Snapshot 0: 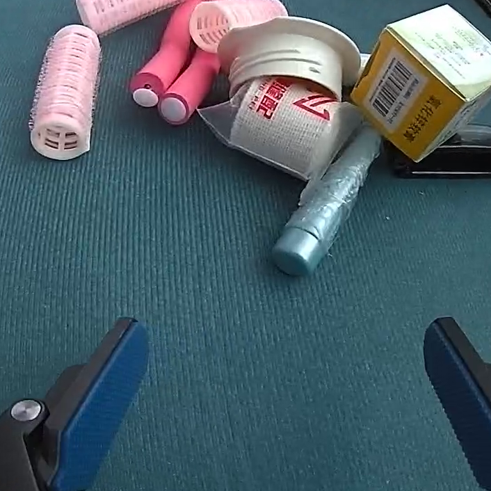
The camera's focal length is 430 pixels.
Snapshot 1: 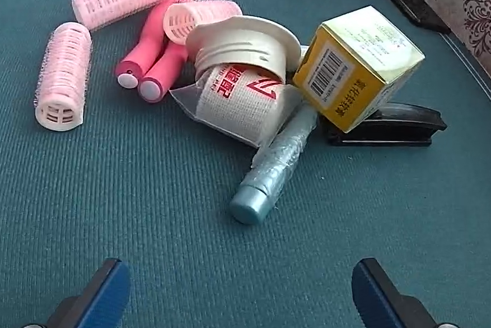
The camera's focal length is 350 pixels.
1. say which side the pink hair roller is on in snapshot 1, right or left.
left
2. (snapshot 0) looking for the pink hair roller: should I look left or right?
left
